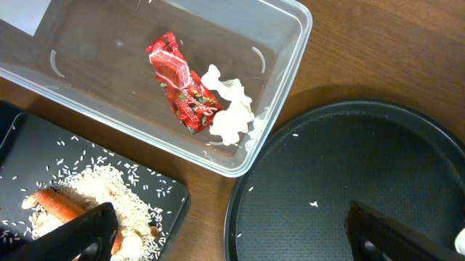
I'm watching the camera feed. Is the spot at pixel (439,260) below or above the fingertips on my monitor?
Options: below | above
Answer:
below
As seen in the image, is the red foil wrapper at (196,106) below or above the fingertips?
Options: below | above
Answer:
above
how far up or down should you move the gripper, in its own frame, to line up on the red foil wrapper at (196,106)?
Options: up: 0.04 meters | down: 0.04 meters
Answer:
down: 0.04 meters
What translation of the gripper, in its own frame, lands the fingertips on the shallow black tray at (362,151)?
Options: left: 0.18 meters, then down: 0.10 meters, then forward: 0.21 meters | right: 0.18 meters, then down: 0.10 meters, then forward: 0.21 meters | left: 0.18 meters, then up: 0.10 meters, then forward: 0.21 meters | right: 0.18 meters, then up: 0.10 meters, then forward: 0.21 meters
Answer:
right: 0.18 meters, then down: 0.10 meters, then forward: 0.21 meters
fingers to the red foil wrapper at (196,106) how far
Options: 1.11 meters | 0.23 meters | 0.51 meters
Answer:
0.23 meters
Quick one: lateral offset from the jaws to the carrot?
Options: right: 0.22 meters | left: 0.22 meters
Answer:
left: 0.22 meters
